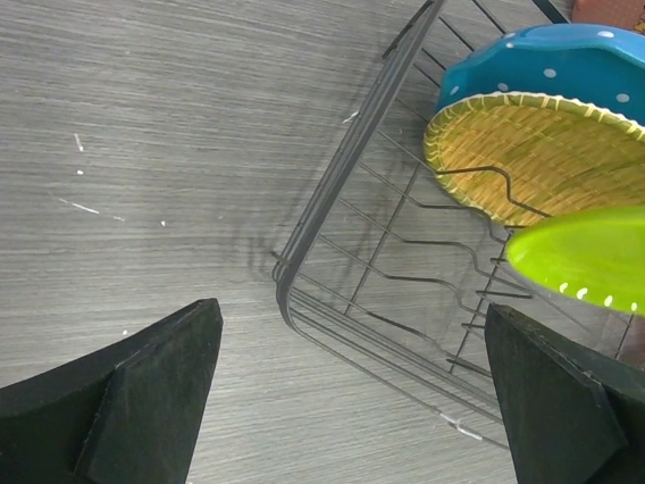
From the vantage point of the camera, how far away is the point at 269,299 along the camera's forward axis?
1.164 ft

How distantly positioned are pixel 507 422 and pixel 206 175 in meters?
0.261

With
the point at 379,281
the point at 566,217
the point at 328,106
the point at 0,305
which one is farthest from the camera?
the point at 379,281

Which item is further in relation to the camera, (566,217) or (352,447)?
(352,447)

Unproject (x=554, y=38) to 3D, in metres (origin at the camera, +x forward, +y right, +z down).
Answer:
(0.253, 0.124, -0.109)

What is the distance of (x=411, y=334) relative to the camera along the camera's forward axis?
0.401 metres

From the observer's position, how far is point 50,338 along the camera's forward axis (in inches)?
11.98

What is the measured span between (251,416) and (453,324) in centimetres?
18.4

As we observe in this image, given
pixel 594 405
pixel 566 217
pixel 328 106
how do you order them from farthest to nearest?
pixel 328 106 → pixel 566 217 → pixel 594 405

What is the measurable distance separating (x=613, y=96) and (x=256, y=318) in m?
0.270

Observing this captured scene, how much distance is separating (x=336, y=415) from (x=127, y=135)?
24.8 cm

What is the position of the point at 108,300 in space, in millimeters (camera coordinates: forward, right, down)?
(315, -133, 37)

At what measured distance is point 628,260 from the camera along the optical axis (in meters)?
0.227

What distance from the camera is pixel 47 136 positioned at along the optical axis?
29.9 cm

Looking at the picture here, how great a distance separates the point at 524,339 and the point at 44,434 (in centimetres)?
9.5

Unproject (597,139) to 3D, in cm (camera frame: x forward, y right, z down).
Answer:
(27.3, 16.0, -6.0)

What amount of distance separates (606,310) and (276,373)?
0.359 metres

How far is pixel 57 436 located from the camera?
7.1 cm

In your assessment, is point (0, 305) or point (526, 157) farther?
point (526, 157)

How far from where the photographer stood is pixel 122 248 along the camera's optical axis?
0.317 metres

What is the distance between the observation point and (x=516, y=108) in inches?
10.99

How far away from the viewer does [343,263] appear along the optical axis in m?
0.375

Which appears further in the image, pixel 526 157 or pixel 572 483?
pixel 526 157
